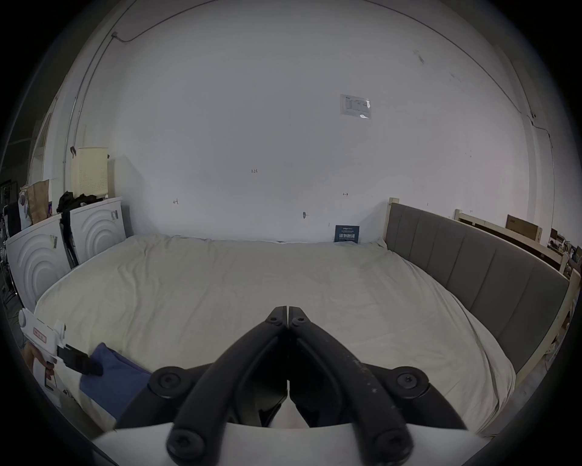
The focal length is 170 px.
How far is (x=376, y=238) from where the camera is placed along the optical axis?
1.183 meters

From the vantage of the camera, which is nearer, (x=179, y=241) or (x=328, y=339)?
(x=328, y=339)

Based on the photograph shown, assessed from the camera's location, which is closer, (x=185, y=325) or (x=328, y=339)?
(x=328, y=339)

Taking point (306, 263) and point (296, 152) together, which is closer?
point (306, 263)

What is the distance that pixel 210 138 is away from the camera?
0.991m

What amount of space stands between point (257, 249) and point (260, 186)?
1.365ft

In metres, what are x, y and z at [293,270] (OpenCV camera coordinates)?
(0.010, 0.163, 0.759)

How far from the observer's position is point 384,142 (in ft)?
3.242

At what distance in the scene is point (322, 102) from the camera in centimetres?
92.3

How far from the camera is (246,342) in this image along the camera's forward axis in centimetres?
6.8

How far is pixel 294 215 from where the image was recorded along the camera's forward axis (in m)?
1.144

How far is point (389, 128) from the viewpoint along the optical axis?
3.138 ft

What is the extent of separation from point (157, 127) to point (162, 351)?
1.528m

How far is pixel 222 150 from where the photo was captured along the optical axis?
1021 mm

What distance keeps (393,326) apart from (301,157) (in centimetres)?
102.3

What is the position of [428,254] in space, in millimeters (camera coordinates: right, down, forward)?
(628, 93, 623)

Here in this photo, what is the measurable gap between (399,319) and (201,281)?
2.369 ft

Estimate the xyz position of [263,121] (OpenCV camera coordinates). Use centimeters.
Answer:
(-17.9, -73.2, 96.7)

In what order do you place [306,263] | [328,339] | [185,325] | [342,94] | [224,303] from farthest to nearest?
[342,94] > [306,263] > [224,303] > [185,325] > [328,339]

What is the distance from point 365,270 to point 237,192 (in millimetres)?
910

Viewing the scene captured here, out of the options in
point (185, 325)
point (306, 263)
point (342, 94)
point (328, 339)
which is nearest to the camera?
point (328, 339)

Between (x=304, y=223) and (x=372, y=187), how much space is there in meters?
0.542

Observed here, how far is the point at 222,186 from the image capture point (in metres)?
1.088
